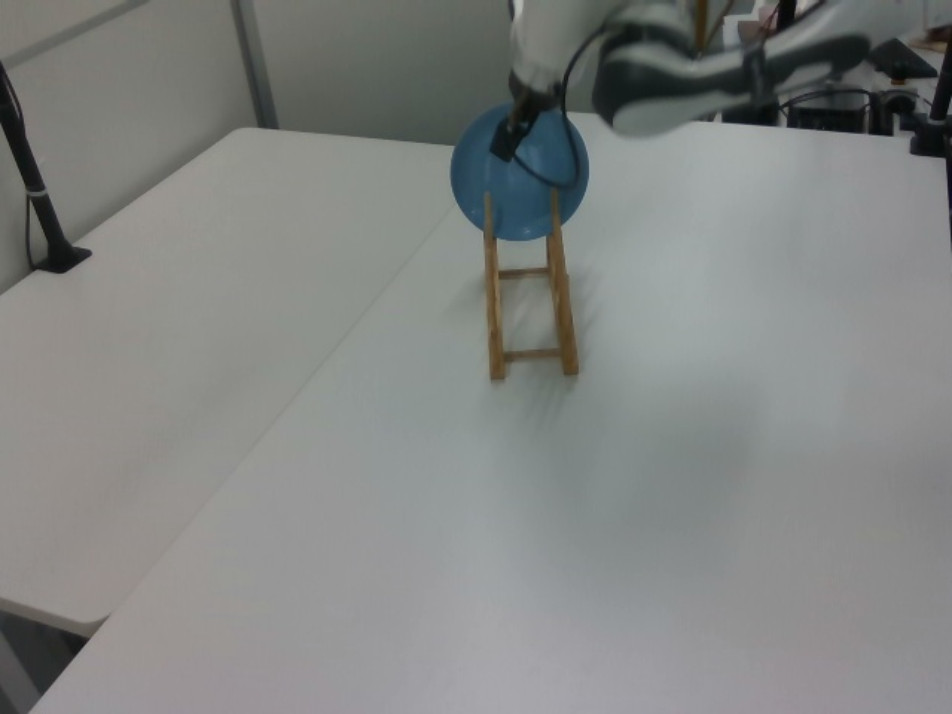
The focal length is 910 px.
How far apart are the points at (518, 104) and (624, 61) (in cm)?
21.6
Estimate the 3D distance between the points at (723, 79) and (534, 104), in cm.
26.6
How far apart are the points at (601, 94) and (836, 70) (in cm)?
22.2
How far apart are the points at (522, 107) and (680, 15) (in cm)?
23.6
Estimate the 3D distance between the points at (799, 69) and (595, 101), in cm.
19.7
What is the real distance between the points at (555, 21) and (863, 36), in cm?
28.9
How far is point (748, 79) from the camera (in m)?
0.864
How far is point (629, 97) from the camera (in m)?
0.890
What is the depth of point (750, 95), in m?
0.888
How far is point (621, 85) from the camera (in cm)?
89.0
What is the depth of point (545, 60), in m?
0.974
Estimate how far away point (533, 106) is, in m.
1.074
